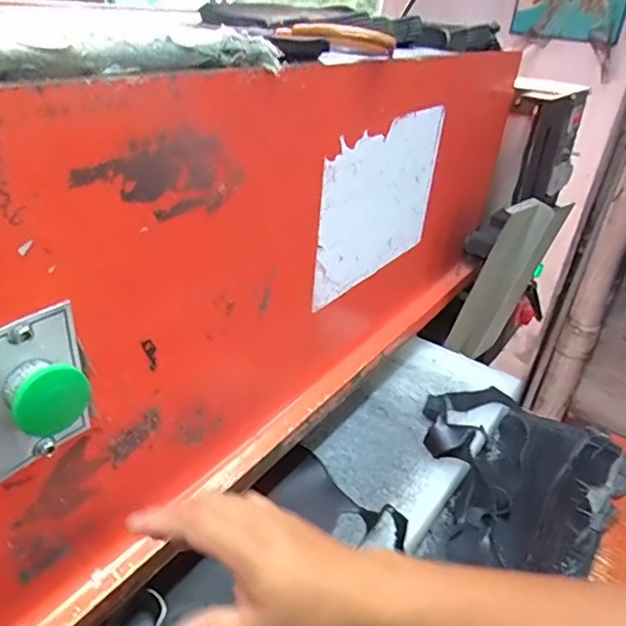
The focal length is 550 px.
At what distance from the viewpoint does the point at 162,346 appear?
0.37 metres

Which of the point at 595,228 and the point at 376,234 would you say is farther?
the point at 595,228

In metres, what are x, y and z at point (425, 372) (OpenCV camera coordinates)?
(0.156, 0.083, 0.762)

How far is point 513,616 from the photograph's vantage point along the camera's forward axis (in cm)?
32.4

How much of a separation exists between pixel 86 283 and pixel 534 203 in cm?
63.8

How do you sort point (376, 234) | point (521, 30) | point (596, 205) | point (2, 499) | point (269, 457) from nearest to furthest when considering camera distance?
point (2, 499) → point (269, 457) → point (376, 234) → point (521, 30) → point (596, 205)

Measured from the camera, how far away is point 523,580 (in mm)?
352

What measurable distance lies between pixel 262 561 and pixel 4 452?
6.06 inches

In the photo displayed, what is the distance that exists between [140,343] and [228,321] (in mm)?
88

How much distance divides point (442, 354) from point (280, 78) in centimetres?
52.3

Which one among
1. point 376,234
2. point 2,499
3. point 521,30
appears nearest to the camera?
point 2,499

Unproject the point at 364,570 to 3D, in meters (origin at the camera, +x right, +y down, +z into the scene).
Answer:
(0.030, 0.154, 0.329)

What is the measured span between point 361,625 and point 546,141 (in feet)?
2.54

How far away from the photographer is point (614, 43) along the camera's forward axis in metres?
1.20

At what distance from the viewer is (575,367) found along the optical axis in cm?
193.0

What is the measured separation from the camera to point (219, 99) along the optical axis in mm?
335

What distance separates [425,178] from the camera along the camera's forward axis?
647 mm

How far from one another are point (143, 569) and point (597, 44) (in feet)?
4.59

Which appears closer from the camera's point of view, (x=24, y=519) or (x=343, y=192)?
(x=24, y=519)

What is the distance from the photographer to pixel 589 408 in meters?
2.11

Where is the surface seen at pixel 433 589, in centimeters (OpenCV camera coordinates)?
(7.2, 16.5, 32.9)

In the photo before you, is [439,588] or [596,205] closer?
[439,588]

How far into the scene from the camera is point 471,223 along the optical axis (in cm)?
88.2
